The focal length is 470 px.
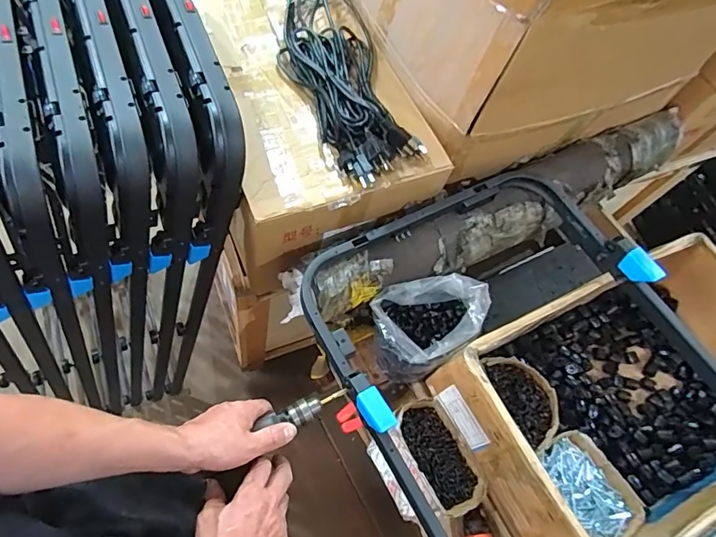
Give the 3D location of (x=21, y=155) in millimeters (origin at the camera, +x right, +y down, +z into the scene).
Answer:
(-419, -141, 538)

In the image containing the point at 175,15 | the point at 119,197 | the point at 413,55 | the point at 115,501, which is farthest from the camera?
the point at 413,55

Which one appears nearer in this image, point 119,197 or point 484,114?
point 119,197

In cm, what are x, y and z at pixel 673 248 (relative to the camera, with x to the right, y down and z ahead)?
(54.2, -3.3, 92.4)

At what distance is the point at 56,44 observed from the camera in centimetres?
61.8

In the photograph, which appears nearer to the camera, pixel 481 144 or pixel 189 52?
pixel 189 52

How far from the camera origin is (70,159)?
568 mm

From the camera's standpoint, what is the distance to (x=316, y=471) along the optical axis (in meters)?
1.417

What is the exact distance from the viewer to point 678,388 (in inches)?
37.96

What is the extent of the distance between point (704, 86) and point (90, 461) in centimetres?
121.0

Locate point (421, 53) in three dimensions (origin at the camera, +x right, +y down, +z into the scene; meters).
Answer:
(0.096, -0.349, 0.806)

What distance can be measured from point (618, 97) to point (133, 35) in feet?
2.619

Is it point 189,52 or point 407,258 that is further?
point 407,258

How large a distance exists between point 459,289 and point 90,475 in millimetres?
604

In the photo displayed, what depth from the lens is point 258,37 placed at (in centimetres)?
86.8

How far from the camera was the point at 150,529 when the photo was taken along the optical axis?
55.3cm

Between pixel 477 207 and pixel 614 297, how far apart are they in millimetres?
370

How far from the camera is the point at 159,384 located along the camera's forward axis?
4.213 ft

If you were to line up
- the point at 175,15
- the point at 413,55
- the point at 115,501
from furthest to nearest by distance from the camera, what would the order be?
the point at 413,55, the point at 175,15, the point at 115,501

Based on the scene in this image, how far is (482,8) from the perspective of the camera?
2.242 ft

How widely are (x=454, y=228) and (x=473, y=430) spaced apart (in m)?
0.328

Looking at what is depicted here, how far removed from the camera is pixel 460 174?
890 millimetres

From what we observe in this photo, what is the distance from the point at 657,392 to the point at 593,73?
58.4cm
